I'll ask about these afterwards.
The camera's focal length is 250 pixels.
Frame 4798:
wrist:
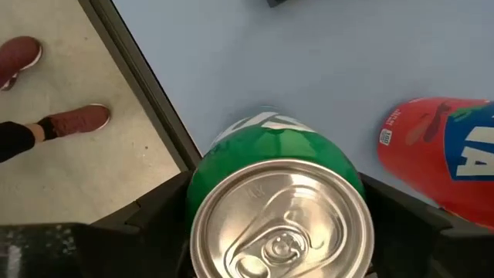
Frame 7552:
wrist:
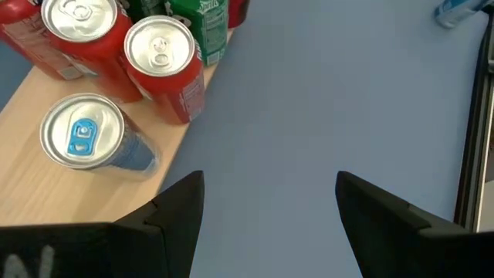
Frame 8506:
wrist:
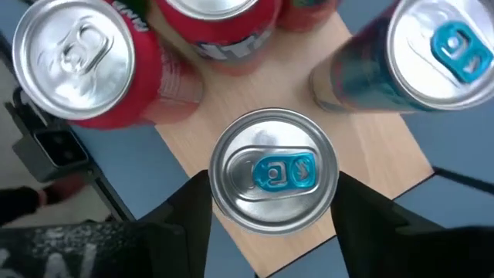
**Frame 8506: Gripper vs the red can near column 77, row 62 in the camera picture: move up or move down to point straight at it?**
up

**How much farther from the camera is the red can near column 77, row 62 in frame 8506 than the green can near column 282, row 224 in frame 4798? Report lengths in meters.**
0.039 metres

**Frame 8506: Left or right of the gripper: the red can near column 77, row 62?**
left

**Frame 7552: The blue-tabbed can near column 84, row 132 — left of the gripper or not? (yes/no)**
yes

